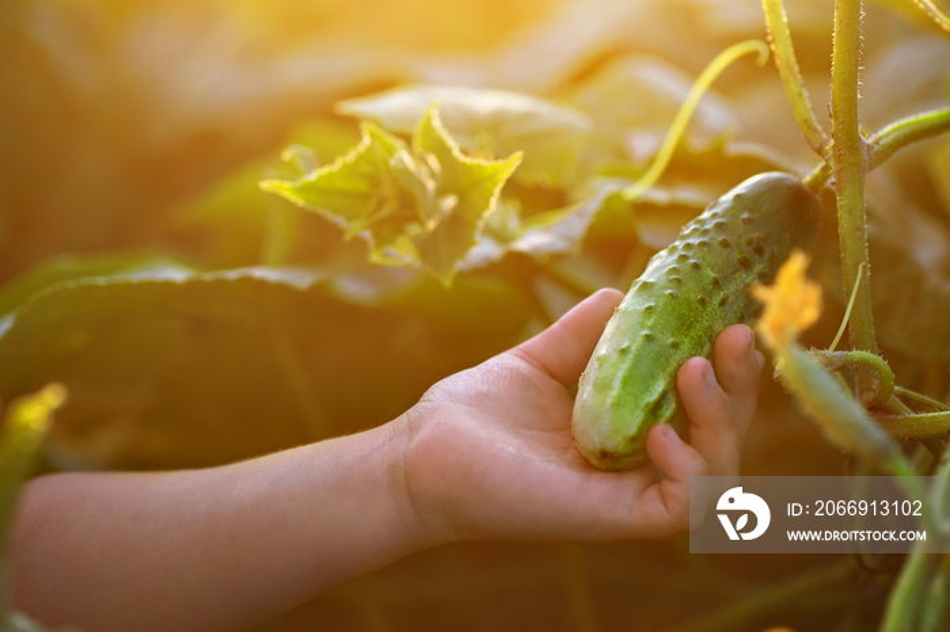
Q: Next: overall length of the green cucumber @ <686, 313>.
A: Probably 9.5 cm.
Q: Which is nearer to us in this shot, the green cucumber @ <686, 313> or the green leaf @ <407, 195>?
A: The green cucumber, by the look of it.
